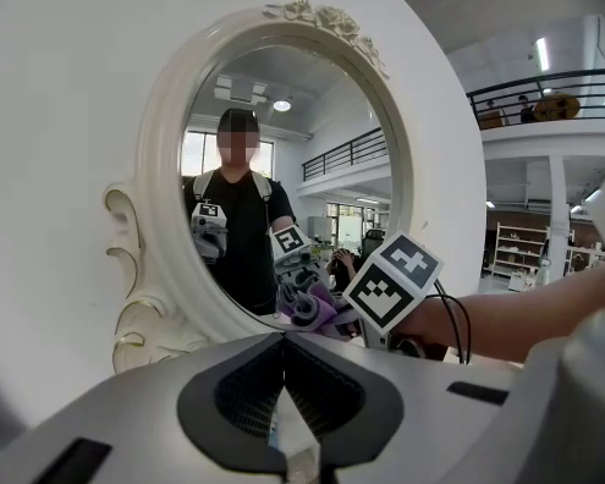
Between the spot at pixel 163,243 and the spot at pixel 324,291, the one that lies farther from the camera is the spot at pixel 324,291.
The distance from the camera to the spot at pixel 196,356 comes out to 7 cm.
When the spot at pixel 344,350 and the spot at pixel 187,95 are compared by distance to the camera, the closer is the spot at pixel 344,350.
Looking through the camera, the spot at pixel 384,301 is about 17 cm away.
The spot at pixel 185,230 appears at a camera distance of 18 cm.
